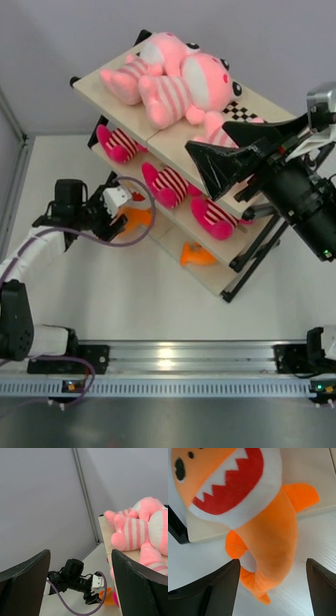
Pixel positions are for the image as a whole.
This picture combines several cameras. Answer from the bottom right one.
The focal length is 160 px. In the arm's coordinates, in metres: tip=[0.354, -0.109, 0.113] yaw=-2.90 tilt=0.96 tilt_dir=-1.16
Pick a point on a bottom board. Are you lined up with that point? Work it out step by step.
Bottom board: at (310, 476)
Where the gripper would land if it went straight down: (280, 561)
Offset right in the picture ≈ 0.036 m
Offset up in the picture ≈ 0.111 m
Picture right, in the arm's axes = (cos(yaw), sin(yaw)) = (cos(-2.90), sin(-2.90)) = (-0.971, -0.239)
Picture up, in the arm's axes = (-sin(yaw), cos(yaw)) = (0.239, -0.971)
Move = offset right × picture right + offset up × picture up = 0.036 × (-0.971, -0.239) + 0.111 × (0.239, -0.971) = (-0.008, -0.116) m
Goal = tip + move = (0.354, -0.109) + (-0.008, -0.116) = (0.346, -0.225) m
Length of the move = √((-0.008)² + (-0.116)²) = 0.116 m
Lined up (within 0.02 m)? 0.116 ≥ 0.02, so no
